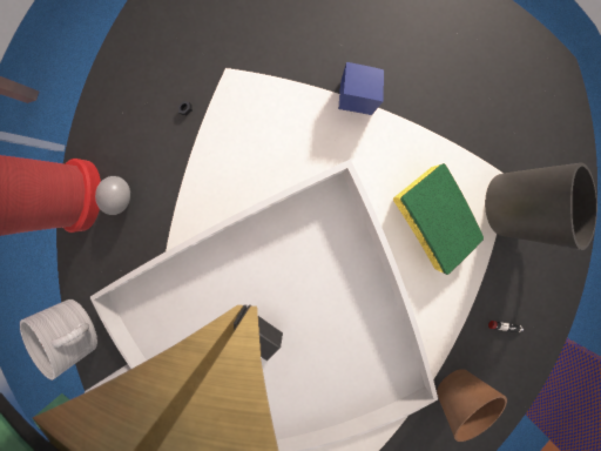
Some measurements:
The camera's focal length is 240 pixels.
Query: What's the as-the-crow-flies distance from the tray at <301, 294> to the block at <269, 338>? Answer in cm.
Result: approximately 5.0 cm
Query: Depth of the cup at <465, 401> from the viewer? Answer in cm.
Result: approximately 16.9 cm
Query: How far does the block at <269, 338> lie from the point of view of this shot? Answer in cm.
Result: approximately 19.0 cm
